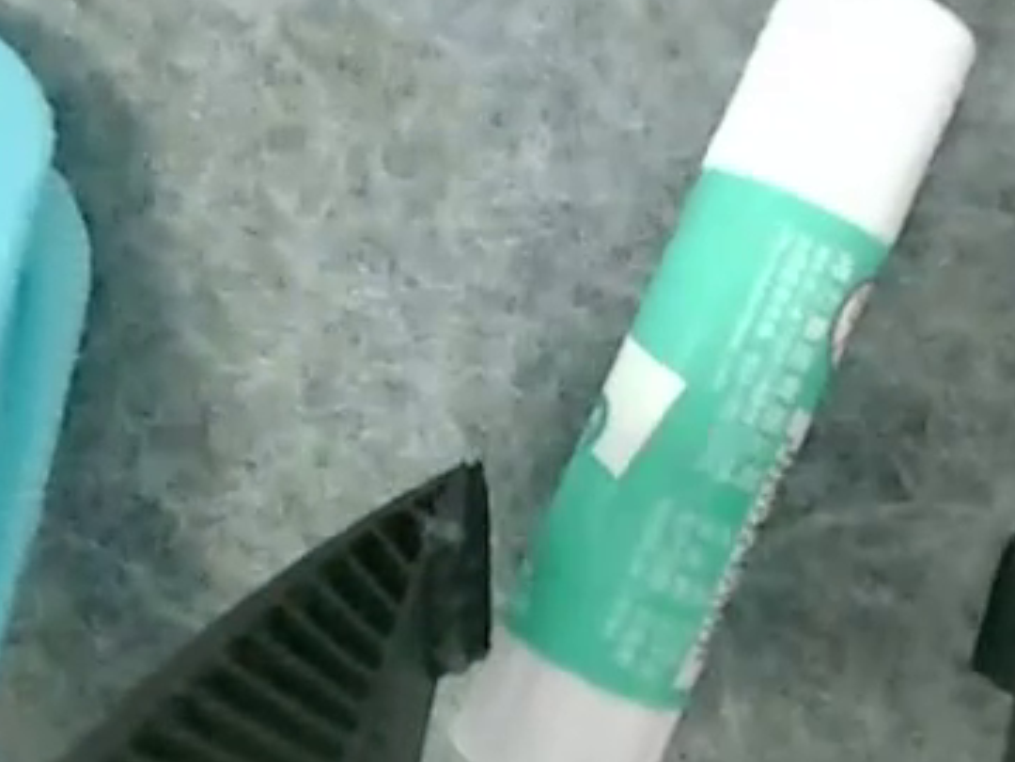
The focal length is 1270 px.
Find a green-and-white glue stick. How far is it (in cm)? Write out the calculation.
Location: (819, 153)
Opposite edges: (622, 351), (805, 433)
Apparent span = sqrt((805 - 622)**2 + (433 - 351)**2) = 201 px
True span ~ 2.0 cm
Distance from the camera = focal length * true span / apparent span = 1270 * 2.0 / 201 = 12.6 cm
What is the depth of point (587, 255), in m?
0.139
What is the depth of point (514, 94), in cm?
14.1
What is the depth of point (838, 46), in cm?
12.2
